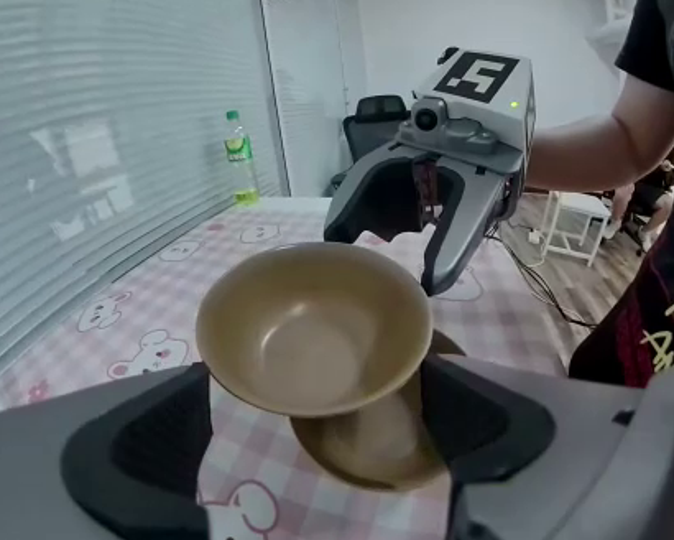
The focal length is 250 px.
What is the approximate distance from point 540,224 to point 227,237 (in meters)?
2.766

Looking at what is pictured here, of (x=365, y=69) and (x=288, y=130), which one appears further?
(x=365, y=69)

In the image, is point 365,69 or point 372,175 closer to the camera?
point 372,175

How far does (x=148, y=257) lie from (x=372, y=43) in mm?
3154

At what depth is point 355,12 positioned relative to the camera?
170.2cm

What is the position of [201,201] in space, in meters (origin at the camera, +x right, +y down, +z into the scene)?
(-0.341, -0.166, 0.549)

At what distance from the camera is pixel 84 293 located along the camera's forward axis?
30.1 cm

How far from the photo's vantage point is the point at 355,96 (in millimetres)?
1860

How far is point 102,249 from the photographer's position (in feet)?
1.079

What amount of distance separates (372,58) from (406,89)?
0.543 m

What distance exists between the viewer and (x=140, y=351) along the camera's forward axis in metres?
0.227

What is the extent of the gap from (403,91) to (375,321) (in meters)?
3.125

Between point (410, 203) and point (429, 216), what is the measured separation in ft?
0.076

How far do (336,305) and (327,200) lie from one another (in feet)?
1.644

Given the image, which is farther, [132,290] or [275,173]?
[275,173]

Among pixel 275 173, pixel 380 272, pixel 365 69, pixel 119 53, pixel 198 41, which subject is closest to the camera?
pixel 380 272

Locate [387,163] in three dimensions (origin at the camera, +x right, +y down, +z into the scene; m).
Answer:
(0.040, -0.081, 0.179)

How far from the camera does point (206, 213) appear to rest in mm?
562

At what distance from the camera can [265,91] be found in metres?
0.693

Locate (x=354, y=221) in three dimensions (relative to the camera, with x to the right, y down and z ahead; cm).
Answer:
(1.3, -3.6, 18.1)

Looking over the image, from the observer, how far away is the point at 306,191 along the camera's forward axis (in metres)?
1.125

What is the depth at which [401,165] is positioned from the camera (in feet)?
0.586

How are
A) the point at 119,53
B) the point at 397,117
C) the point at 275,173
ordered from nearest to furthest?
the point at 119,53 → the point at 275,173 → the point at 397,117
